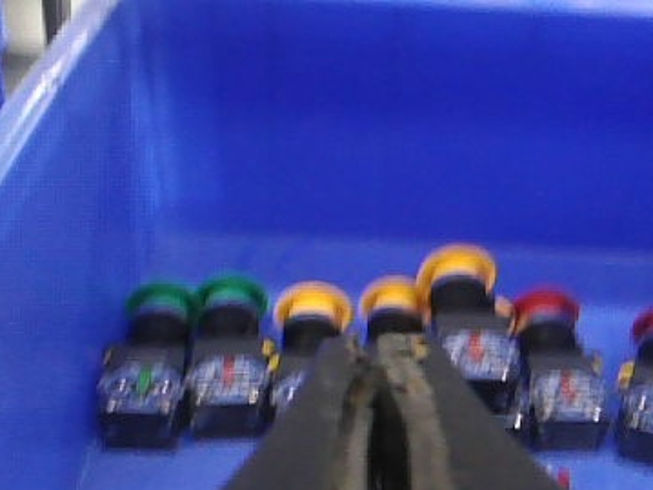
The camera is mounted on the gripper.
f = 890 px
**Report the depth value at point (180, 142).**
0.498m

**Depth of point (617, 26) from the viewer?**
0.441m

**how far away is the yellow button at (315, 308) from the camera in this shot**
0.444m

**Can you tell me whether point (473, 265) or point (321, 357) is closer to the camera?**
point (321, 357)

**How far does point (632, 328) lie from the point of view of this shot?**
0.459m

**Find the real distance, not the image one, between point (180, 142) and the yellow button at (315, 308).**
0.127m

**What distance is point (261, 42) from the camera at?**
0.459m

